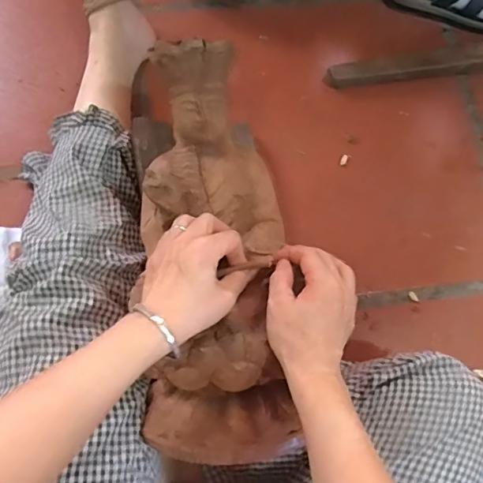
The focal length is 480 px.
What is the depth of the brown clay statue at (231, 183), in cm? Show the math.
Edge pixels: (217, 40), (223, 464)
Actual size ~ 42.5 cm
Size in the image = sqrt((223 - 217)**2 + (464 - 40)**2) = 424 px
Distance = focal length * actual size / size in the image = 480 * 42.5 / 424 = 48.1 cm
